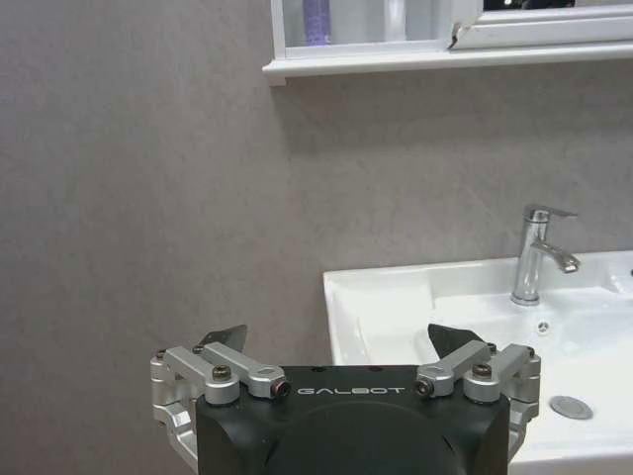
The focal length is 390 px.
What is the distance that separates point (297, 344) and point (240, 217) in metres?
0.30

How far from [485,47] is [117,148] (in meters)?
0.67

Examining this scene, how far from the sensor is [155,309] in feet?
2.66

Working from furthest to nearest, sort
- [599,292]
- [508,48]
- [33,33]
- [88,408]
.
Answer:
[88,408], [599,292], [33,33], [508,48]

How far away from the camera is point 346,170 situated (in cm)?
75.7

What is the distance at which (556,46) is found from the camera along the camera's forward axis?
615mm

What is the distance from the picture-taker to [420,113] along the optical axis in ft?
2.42

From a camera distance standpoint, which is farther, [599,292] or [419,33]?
[599,292]

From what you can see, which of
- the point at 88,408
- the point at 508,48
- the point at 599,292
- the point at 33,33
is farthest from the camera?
the point at 88,408

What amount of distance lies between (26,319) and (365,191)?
2.462 ft

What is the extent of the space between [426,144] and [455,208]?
0.463 feet

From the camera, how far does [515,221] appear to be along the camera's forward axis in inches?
31.43

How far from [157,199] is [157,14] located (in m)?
0.33

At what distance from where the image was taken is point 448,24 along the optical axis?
611 mm

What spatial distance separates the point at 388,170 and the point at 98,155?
0.55 meters

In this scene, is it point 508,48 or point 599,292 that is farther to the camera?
point 599,292

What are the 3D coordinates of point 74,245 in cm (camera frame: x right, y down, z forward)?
(-48.7, 0.7, 77.2)

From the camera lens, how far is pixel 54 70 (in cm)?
69.2

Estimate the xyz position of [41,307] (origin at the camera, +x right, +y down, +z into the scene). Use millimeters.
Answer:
(-576, 135, 801)

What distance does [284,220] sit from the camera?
30.59 inches

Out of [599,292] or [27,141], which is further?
[599,292]

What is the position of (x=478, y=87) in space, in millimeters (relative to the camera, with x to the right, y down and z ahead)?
(300, -291, 729)

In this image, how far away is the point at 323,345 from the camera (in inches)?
33.25
